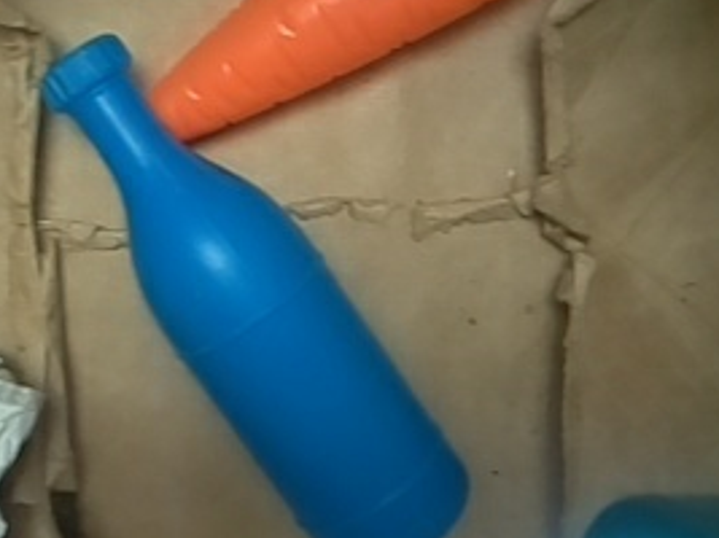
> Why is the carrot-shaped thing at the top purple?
It isn't purple; the carrot-shaped thing at the top is orange.
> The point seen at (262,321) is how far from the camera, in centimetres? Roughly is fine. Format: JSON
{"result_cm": 15}
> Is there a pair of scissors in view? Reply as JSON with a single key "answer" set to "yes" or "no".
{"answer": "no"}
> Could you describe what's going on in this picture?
A blue plastic bottle lies diagonally across a worn brown cardboard surface, with an orange, ridged, carrot-like object behind its neck. Part of a rounded blue-teal object shows in the bottom right corner, and something pale and crumpled pokes in at the left edge. The cardboard has creases and torn seams.
